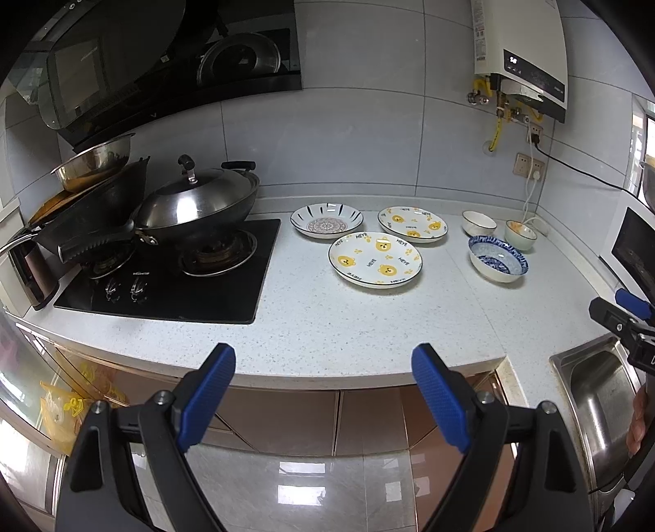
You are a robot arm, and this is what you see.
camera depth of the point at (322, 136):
639 millimeters
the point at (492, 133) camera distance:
594 millimeters
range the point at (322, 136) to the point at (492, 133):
564 millimeters
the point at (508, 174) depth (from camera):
675 millimeters
